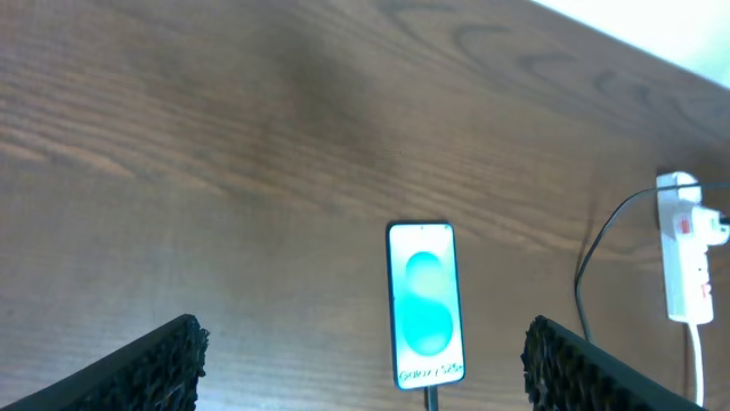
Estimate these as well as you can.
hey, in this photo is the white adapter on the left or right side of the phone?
Right
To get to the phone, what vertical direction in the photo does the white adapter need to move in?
Down
